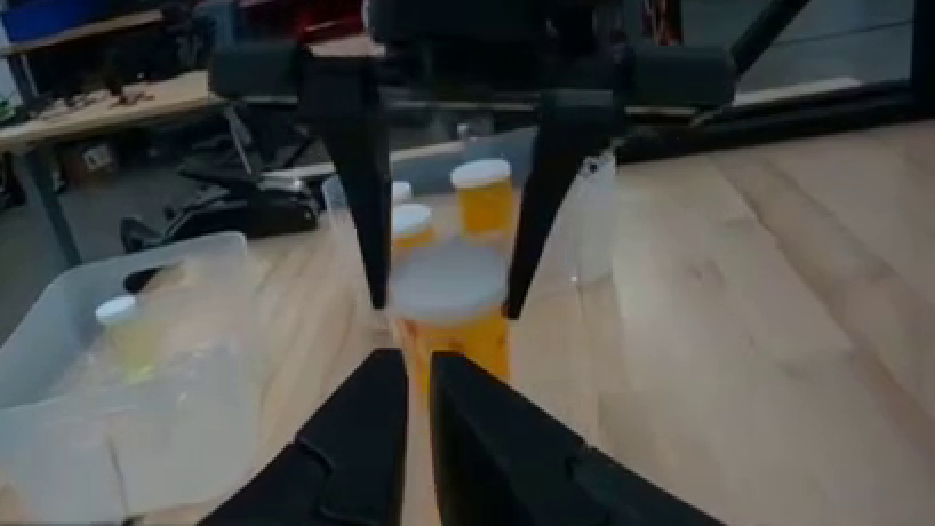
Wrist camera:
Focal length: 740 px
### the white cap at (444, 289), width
1.8 inches.

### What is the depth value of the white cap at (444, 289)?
10.9 inches.

